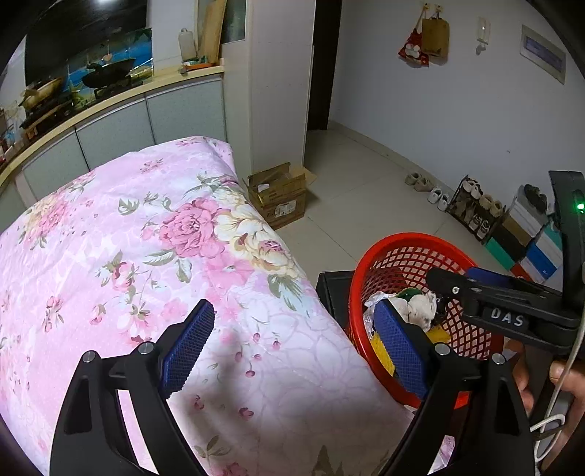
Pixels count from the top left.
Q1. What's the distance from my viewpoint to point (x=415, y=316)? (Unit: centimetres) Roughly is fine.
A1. approx. 22 centimetres

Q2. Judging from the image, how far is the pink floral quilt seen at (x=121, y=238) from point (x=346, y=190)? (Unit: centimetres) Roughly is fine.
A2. approx. 140 centimetres

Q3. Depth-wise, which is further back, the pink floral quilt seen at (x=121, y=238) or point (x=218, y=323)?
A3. the pink floral quilt seen at (x=121, y=238)

